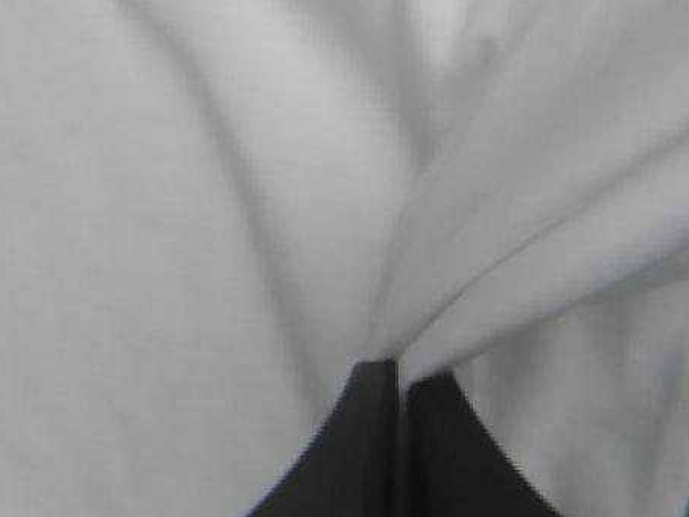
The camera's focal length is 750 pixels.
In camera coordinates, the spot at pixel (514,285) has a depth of 14 cm.
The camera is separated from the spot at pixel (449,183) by 15 cm.
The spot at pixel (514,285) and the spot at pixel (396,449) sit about 5 cm from each other.
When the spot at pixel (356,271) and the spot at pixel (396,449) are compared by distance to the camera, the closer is the spot at pixel (396,449).
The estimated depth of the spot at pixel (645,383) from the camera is 15 cm.
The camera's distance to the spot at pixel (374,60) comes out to 16 cm.
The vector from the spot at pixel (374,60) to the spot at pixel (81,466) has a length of 13 cm.
